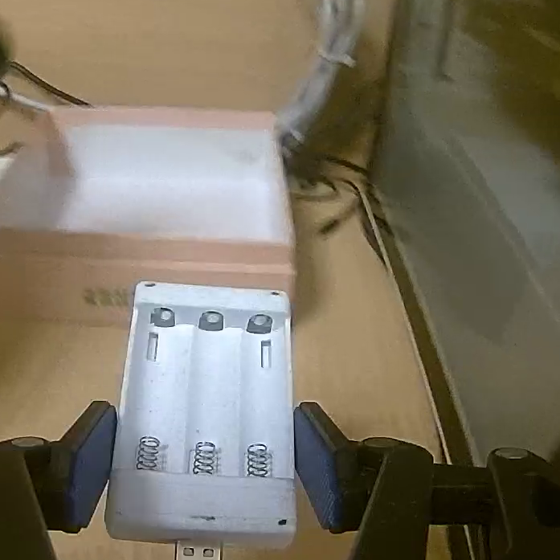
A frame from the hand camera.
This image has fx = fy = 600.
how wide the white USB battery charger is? approx. 3.8 centimetres
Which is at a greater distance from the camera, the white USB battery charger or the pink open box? the pink open box
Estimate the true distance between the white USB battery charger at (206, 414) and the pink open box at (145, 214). approx. 35.8 centimetres
